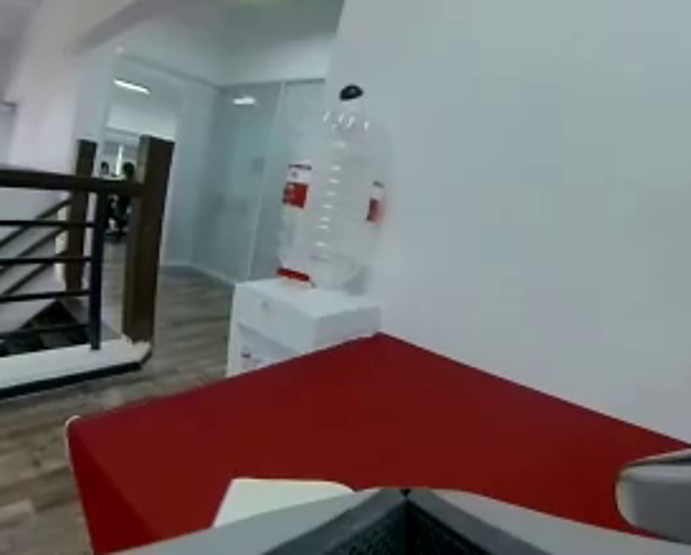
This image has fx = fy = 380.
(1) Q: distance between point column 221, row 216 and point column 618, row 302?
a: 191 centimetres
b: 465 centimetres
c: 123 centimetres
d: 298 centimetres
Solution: b
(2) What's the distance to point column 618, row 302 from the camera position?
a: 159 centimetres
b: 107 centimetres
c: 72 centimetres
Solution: c
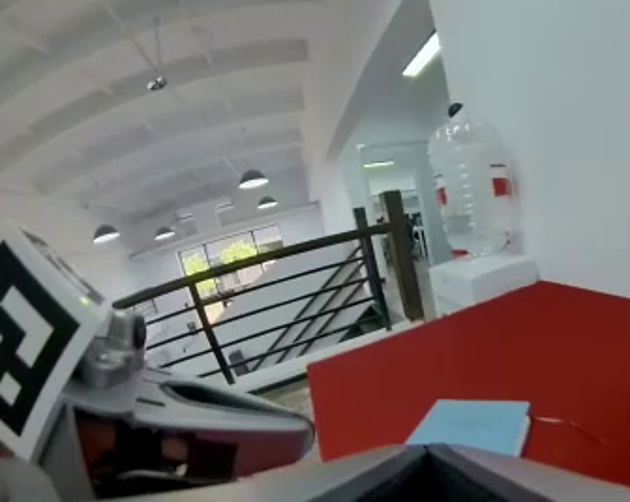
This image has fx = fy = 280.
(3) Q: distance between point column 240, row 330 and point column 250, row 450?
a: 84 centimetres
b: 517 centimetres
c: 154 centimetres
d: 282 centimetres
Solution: d
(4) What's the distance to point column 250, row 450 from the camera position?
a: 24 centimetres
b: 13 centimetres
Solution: b
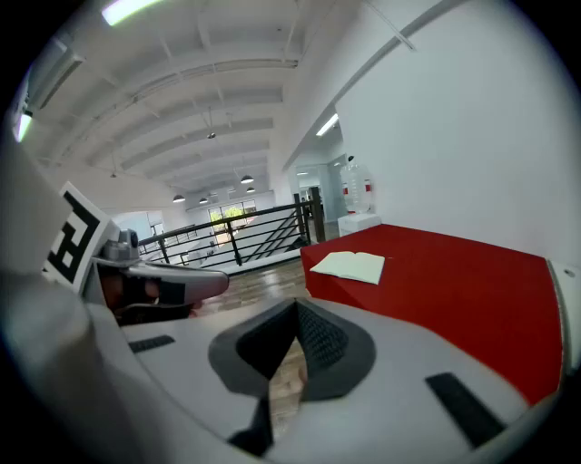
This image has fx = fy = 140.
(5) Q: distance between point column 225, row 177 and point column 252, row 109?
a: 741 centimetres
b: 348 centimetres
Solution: b
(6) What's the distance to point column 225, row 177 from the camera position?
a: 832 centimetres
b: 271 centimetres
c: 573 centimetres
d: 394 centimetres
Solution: c
